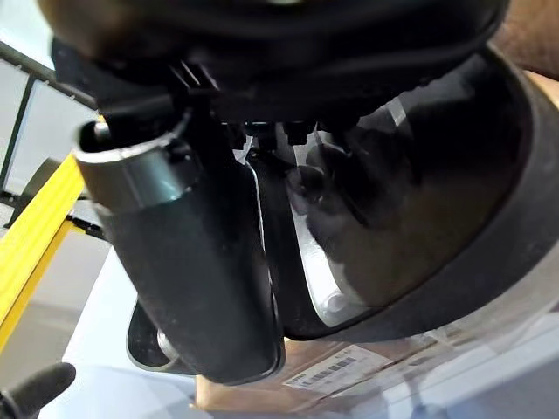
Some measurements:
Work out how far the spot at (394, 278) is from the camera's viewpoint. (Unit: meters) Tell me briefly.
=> The spot at (394, 278) appears at a camera distance of 0.118 meters.
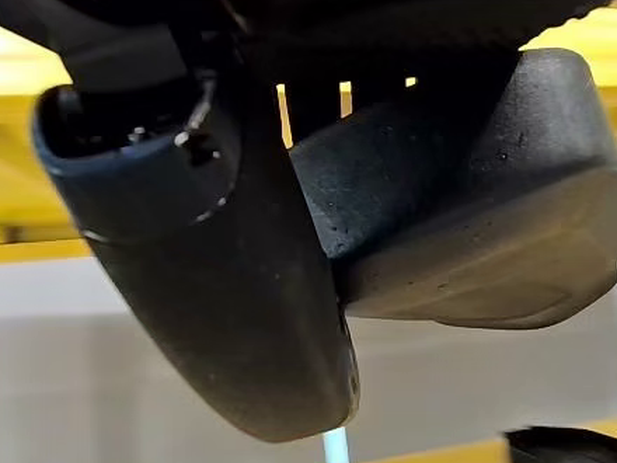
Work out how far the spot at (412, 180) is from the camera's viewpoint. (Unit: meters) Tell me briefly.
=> The spot at (412, 180) appears at a camera distance of 0.078 meters.
